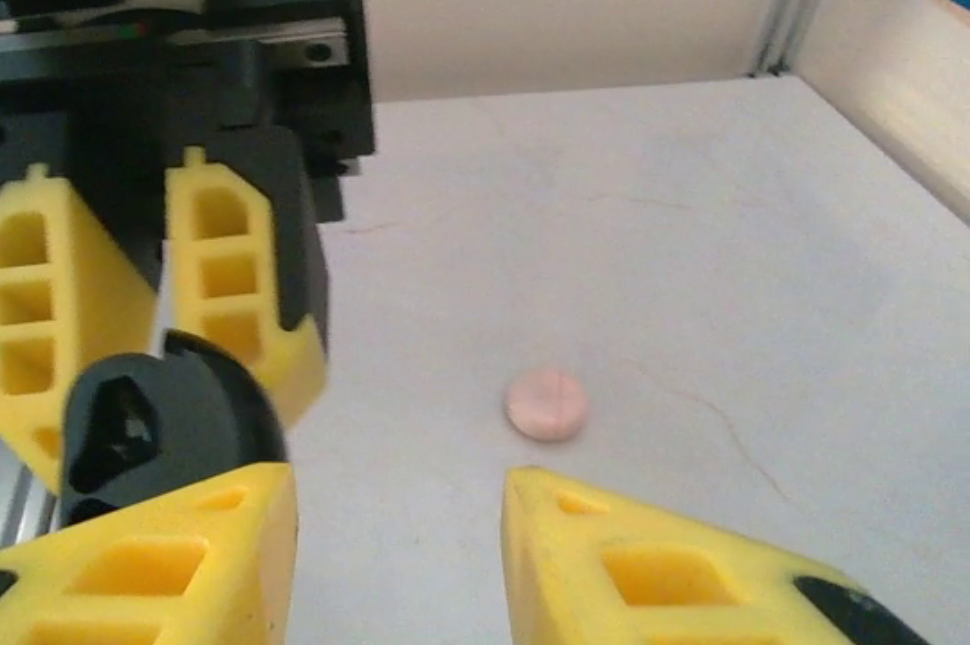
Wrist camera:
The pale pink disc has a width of 0.05 metres.
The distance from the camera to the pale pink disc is 0.44 metres.
